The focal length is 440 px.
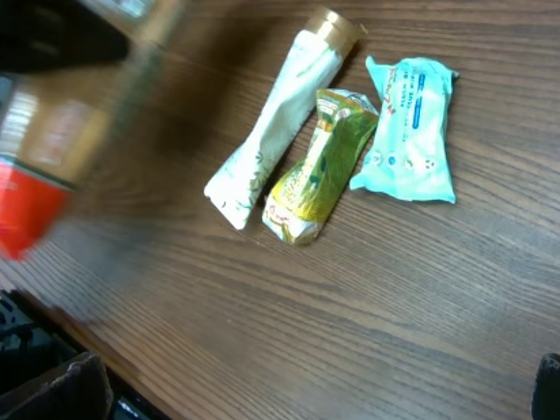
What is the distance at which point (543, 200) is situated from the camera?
0.322 m

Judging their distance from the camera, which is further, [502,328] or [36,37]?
[502,328]

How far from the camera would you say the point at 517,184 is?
0.333 m

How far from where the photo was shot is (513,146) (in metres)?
0.339

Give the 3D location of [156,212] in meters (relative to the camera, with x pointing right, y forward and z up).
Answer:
(-0.139, 0.516, -0.003)

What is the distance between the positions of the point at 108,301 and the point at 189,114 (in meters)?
0.238

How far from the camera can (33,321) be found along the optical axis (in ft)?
1.807

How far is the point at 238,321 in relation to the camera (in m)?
0.443

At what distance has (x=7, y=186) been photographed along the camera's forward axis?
335mm

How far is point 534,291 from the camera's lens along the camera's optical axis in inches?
12.46

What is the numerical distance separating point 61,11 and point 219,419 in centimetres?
37.3

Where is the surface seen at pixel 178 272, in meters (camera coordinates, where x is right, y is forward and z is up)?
(-0.109, 0.489, -0.068)

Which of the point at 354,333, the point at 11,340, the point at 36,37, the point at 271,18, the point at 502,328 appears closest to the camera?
the point at 36,37

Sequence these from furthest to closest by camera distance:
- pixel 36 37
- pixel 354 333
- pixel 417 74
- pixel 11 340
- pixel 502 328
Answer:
pixel 11 340, pixel 354 333, pixel 417 74, pixel 502 328, pixel 36 37

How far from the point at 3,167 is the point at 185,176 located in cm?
19.4

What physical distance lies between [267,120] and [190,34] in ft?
0.687

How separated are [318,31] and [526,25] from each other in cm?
17.5

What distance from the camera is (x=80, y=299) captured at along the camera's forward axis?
558mm

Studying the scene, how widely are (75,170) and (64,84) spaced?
0.211ft

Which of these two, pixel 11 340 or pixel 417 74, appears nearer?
pixel 417 74

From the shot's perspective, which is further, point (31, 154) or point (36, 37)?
point (31, 154)

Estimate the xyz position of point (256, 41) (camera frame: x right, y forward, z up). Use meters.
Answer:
(-0.025, 0.481, 0.182)

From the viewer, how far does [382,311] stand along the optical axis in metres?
0.373
